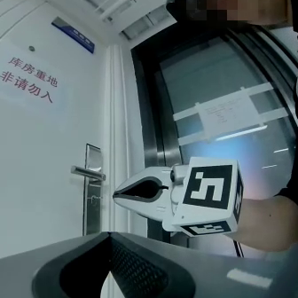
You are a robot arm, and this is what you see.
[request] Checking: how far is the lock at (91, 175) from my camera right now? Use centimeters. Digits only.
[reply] 38.1
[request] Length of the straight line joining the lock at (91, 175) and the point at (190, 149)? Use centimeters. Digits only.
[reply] 62.7
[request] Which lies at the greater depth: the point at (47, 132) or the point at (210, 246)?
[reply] point at (210, 246)
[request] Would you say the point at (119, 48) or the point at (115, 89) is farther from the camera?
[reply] point at (119, 48)
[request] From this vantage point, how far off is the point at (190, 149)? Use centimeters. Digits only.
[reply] 83.6
